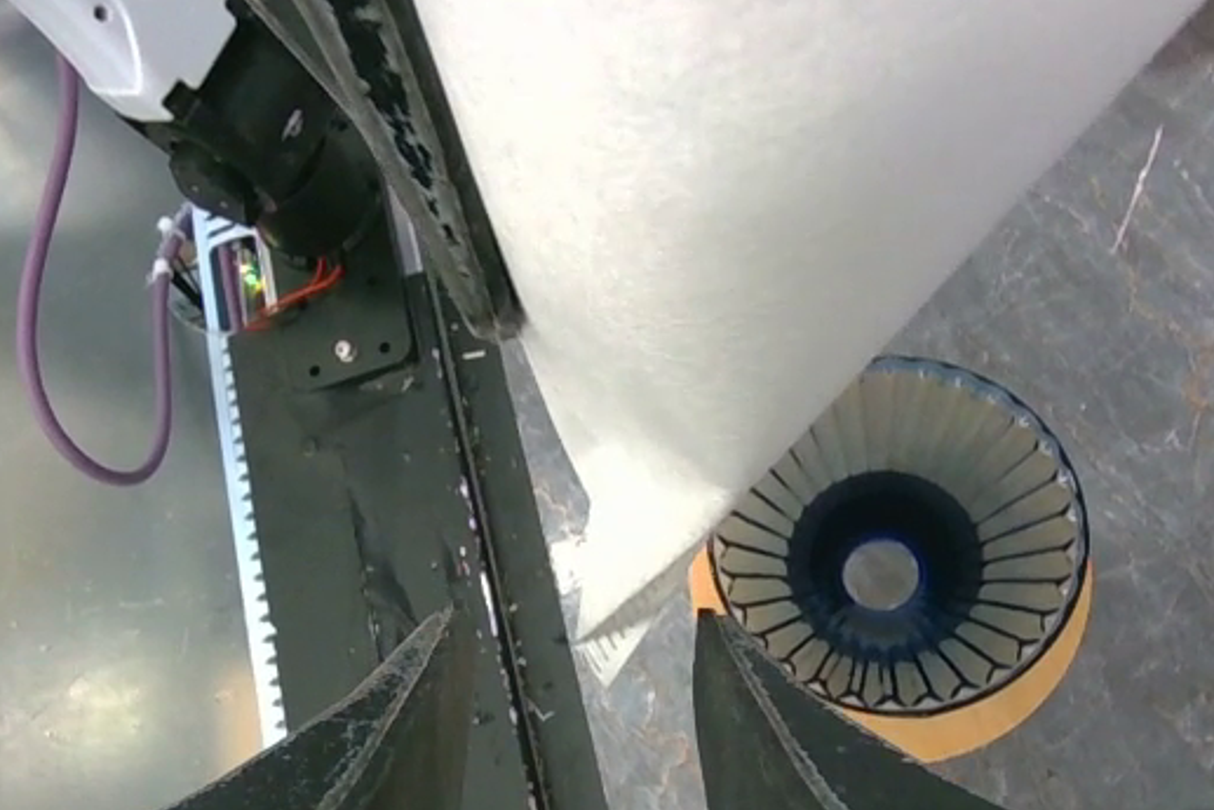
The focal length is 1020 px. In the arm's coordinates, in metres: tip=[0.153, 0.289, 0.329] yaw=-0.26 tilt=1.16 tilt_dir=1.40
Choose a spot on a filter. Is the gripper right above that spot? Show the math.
Filter: at (900, 555)
Going straight down, the gripper lands at: (738, 742)
Error right in the image ≈ 0.064 m
Error up in the image ≈ 0.052 m
Image right, in the arm's axes = (cos(yaw), sin(yaw)) = (cos(-0.26), sin(-0.26)) = (0.966, -0.257)
Image up, in the arm's axes = (-sin(yaw), cos(yaw)) = (0.257, 0.966)
Move = error right × image right + error up × image up = 0.064 × (0.966, -0.257) + 0.052 × (0.257, 0.966) = (0.075, 0.034) m
Goal = tip + move = (0.153, 0.289) + (0.075, 0.034) = (0.228, 0.323) m
Distance to move = √(0.075² + 0.034²) = 0.082 m
Lined up (within 0.02 m)? 0.082 ≥ 0.02, so no
